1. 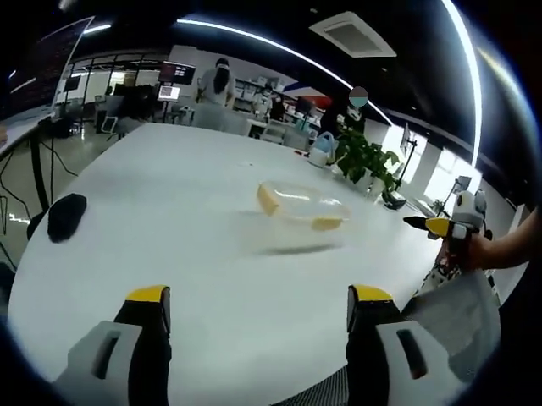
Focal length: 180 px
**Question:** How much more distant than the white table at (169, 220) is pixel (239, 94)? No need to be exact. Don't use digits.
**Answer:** three hundred ninety-seven centimetres

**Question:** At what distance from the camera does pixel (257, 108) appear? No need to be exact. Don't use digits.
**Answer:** three hundred seventy-three centimetres

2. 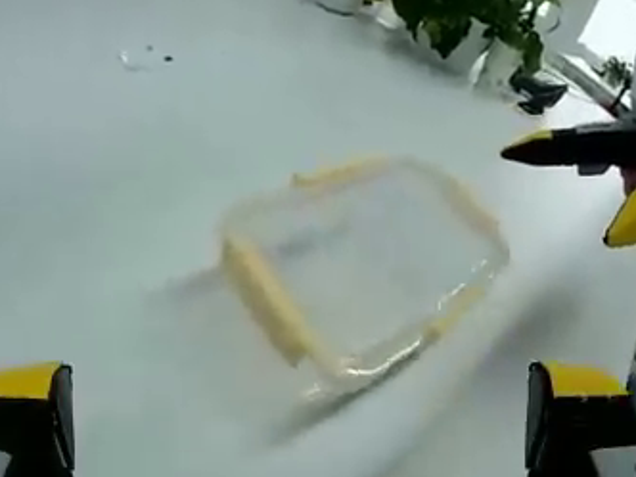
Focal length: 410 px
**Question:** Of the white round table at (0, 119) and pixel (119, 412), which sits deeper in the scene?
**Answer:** the white round table at (0, 119)

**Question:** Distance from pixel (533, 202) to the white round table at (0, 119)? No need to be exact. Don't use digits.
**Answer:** fifty-seven centimetres

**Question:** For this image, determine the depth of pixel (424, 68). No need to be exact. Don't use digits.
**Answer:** sixty-eight centimetres

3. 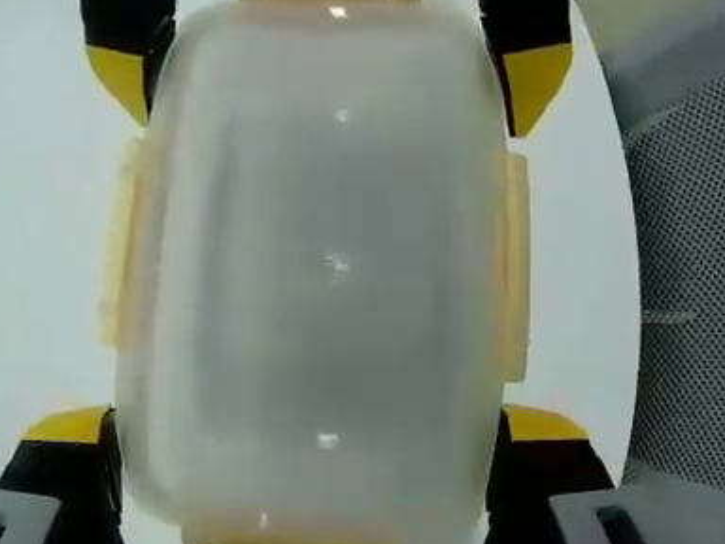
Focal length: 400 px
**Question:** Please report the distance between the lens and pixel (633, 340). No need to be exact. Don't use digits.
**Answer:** seventeen centimetres

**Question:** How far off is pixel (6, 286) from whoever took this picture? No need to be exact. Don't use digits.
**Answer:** seventeen centimetres

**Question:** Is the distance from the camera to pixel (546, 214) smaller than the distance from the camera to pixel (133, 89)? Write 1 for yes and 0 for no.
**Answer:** 0

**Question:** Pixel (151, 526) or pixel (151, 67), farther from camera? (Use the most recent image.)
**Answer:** pixel (151, 526)

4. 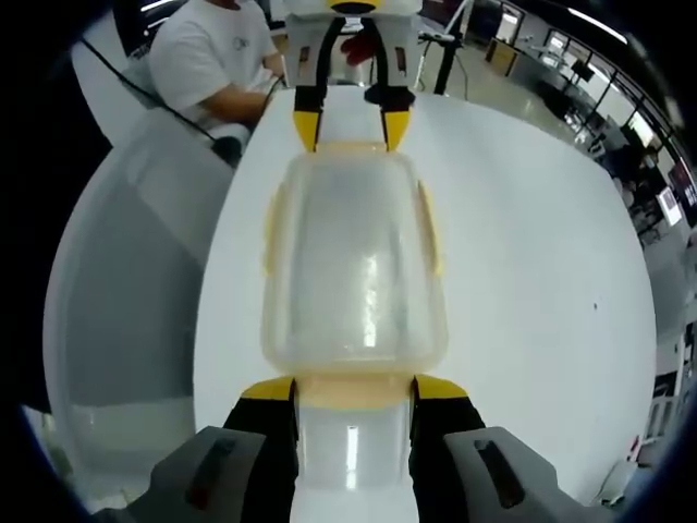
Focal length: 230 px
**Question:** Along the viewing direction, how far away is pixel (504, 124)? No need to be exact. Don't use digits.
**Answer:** thirty-eight centimetres

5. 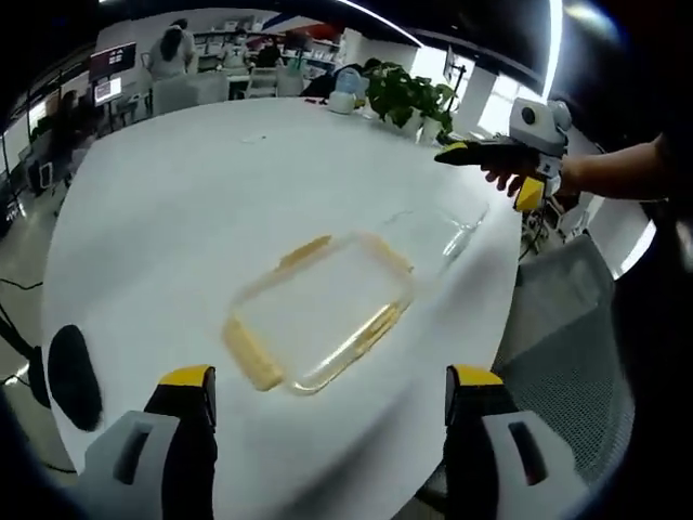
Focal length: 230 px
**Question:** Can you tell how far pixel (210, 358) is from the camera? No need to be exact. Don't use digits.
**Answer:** fifteen centimetres

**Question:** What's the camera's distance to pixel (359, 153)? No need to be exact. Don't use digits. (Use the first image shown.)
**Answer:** seventy-four centimetres

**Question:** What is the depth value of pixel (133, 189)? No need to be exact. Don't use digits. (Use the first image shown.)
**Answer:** twenty-seven centimetres

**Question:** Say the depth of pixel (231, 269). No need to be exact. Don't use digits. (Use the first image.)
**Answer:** twenty-one centimetres

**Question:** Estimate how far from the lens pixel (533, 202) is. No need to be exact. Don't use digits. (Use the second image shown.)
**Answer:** forty-five centimetres

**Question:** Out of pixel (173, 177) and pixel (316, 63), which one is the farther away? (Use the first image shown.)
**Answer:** pixel (316, 63)

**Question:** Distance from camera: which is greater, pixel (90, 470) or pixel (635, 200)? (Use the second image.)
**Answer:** pixel (635, 200)

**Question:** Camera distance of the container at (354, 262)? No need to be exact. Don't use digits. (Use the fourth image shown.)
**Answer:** nineteen centimetres

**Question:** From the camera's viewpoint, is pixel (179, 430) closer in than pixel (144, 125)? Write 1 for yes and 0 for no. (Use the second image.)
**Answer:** 1

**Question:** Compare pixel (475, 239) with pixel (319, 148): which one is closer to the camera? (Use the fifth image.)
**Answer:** pixel (475, 239)

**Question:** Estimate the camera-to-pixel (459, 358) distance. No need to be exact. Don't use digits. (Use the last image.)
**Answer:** nineteen centimetres

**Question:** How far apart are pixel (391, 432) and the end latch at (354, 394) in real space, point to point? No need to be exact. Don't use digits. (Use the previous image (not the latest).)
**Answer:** twelve centimetres

